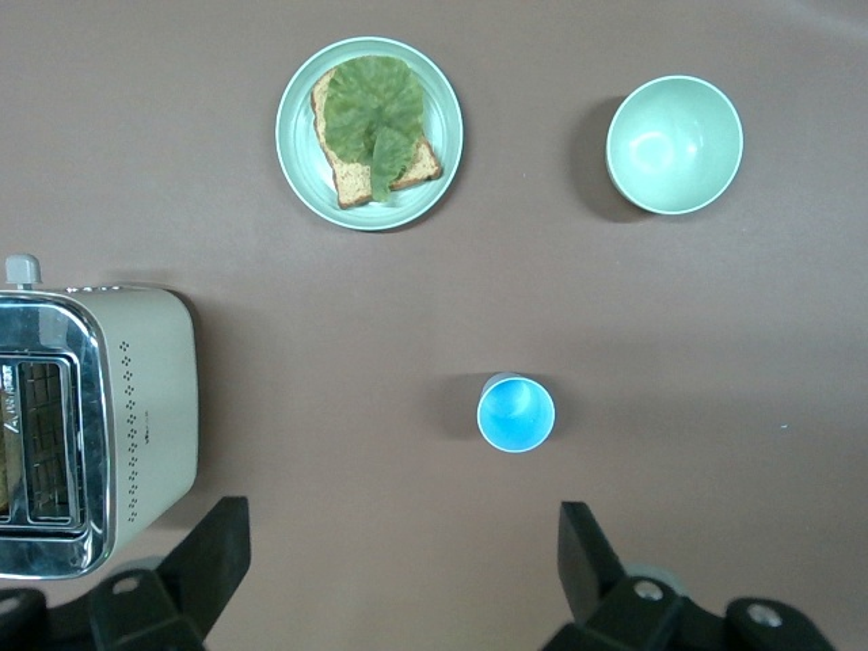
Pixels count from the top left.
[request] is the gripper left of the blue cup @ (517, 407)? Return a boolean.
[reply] true
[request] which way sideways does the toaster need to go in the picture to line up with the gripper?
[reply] right
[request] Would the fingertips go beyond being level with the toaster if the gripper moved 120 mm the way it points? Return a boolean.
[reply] false
